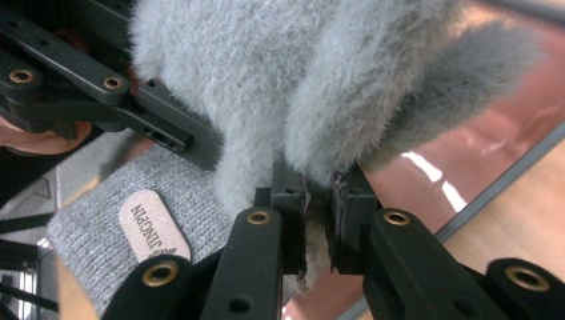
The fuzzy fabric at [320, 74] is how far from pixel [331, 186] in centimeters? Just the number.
3.3
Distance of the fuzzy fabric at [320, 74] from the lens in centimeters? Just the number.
7.6
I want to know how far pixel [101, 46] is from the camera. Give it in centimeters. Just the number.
13.4
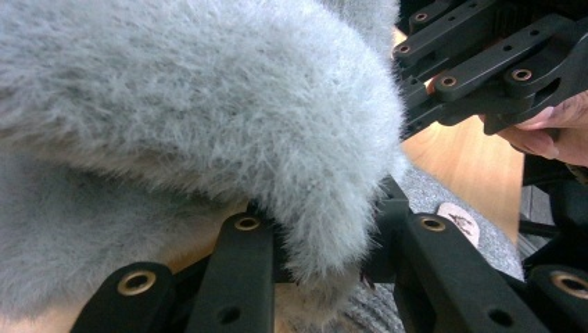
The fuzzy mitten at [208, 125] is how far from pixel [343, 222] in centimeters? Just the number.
4.1
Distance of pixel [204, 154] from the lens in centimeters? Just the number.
7.5
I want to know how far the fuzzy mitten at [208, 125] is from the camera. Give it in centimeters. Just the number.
7.3
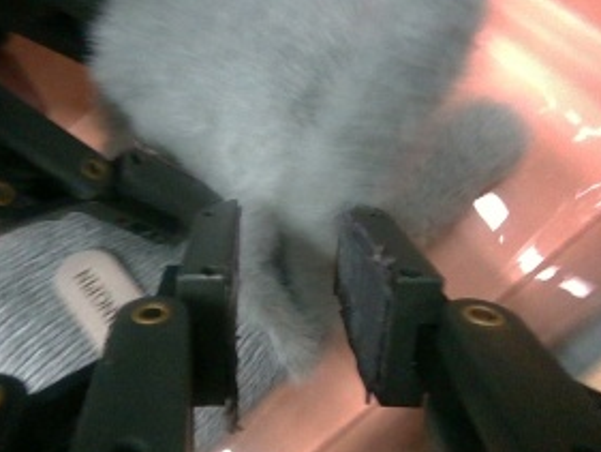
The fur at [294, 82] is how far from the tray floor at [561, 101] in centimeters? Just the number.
10.9
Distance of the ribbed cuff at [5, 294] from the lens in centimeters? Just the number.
12.9
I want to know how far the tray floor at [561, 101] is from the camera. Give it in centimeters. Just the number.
17.7
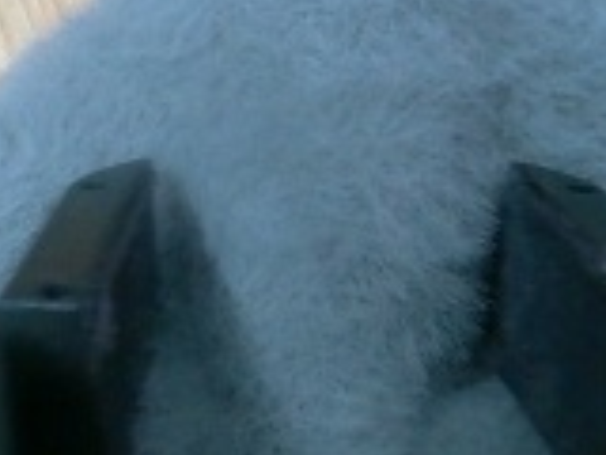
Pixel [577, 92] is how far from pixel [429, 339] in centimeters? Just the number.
3.4
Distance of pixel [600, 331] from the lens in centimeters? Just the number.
7.5
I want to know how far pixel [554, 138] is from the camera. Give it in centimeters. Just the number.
9.7
